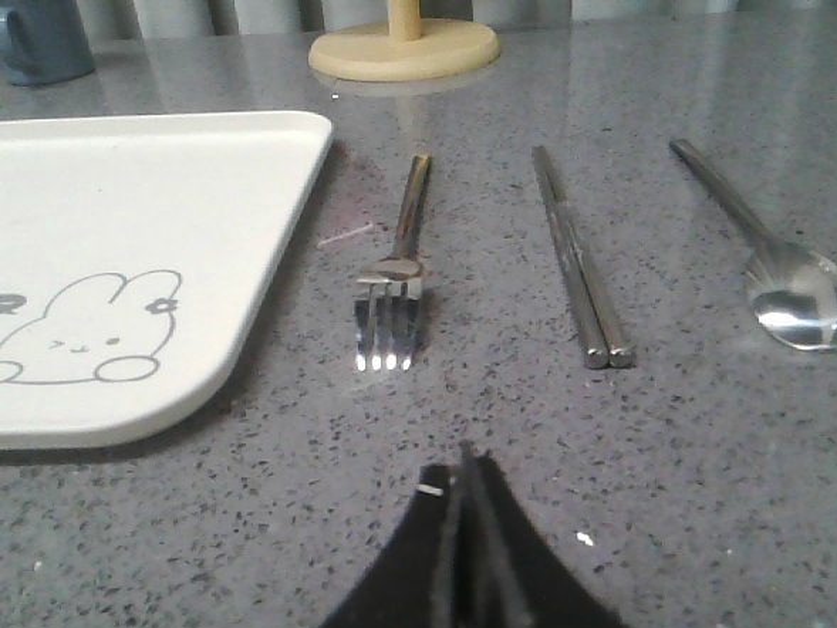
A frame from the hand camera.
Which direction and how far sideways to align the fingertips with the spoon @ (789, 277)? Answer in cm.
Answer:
Just about 11.7 centimeters right.
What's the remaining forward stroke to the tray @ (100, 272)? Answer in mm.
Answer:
Estimated 175 millimeters.
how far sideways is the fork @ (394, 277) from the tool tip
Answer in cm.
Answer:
My estimate is 2.2 centimeters left.
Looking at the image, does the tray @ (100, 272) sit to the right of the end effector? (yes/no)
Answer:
No
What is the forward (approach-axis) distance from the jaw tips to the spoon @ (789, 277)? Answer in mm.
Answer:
That'd be 145 millimeters.
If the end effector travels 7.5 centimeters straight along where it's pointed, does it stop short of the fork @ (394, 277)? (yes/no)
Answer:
Yes
